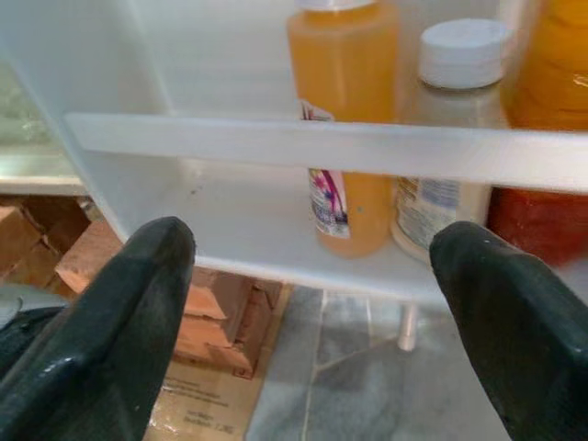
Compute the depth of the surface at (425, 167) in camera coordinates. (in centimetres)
17.6 centimetres
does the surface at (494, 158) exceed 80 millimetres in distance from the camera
yes
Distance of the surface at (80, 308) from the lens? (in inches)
2.4 inches
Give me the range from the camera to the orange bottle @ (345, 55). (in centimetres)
18.8 centimetres
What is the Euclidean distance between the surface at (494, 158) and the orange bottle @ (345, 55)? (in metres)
0.088 metres
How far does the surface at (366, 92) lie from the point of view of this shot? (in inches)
8.0 inches
